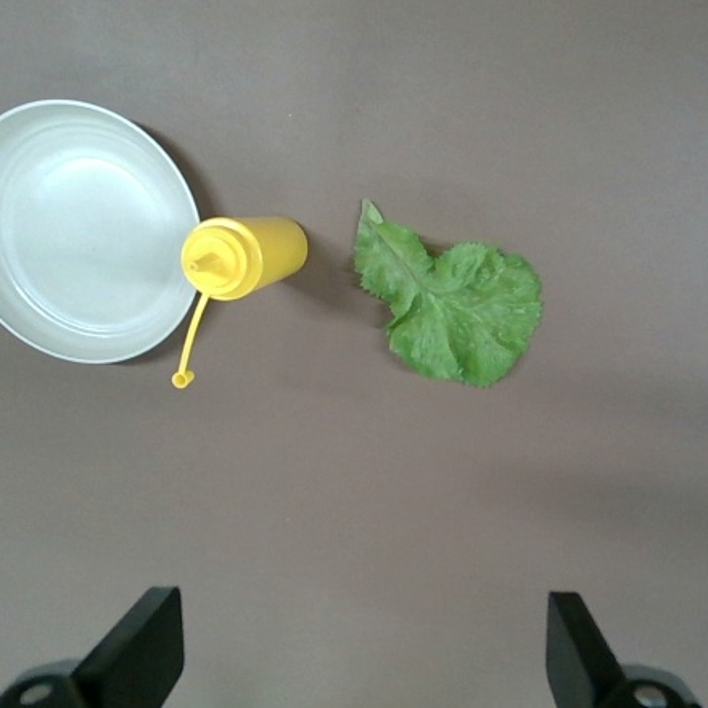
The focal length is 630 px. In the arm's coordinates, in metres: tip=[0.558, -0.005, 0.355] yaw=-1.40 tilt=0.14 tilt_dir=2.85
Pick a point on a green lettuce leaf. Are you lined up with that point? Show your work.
Green lettuce leaf: at (465, 304)
Going straight down, the gripper lands at: (419, 356)
Gap right in the picture ~ 0.036 m
Gap up in the picture ~ 0.037 m
Picture right, in the arm's axes = (cos(yaw), sin(yaw)) = (cos(-1.40), sin(-1.40)) = (0.170, -0.985)
Picture up, in the arm's axes = (-sin(yaw), cos(yaw)) = (0.985, 0.170)
Move = gap right * picture right + gap up * picture up = 0.036 * (0.170, -0.985) + 0.037 * (0.985, 0.170) = (0.043, -0.029) m
New position = tip + move = (0.558, -0.005) + (0.043, -0.029) = (0.601, -0.034) m
Length of the move = sqrt(0.043**2 + (-0.029)**2) = 0.052 m
Lined up (within 0.02 m)? 0.052 >= 0.02, so no
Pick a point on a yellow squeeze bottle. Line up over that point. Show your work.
Yellow squeeze bottle: at (234, 256)
Going straight down, the gripper lands at: (419, 356)
Gap right in the picture ~ -0.097 m
Gap up in the picture ~ 0.083 m
Picture right, in the arm's axes = (cos(yaw), sin(yaw)) = (cos(-1.40), sin(-1.40)) = (0.170, -0.985)
Picture up, in the arm's axes = (-sin(yaw), cos(yaw)) = (0.985, 0.170)
Move = gap right * picture right + gap up * picture up = -0.097 * (0.170, -0.985) + 0.083 * (0.985, 0.170) = (0.065, 0.110) m
New position = tip + move = (0.558, -0.005) + (0.065, 0.110) = (0.623, 0.105) m
Length of the move = sqrt(0.065**2 + 0.110**2) = 0.128 m
Lined up to begin with (within 0.02 m)? 0.128 >= 0.02, so no
